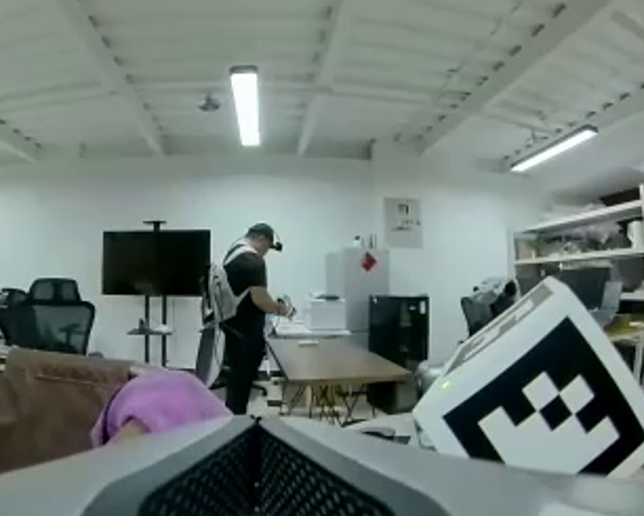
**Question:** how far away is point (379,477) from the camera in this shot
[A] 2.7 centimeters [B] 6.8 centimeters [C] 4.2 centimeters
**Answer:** [B]

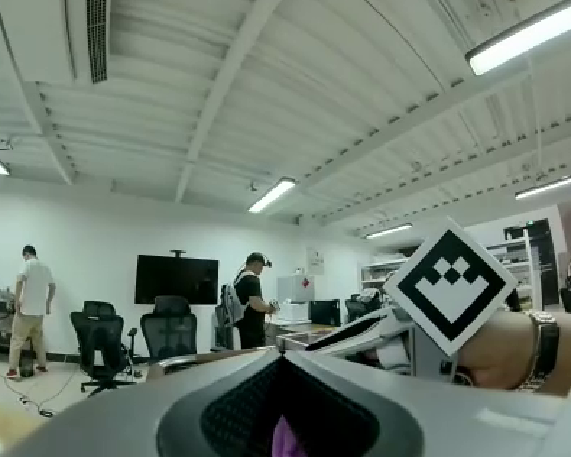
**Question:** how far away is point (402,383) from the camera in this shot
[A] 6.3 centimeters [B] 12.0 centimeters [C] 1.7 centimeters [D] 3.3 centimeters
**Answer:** [A]

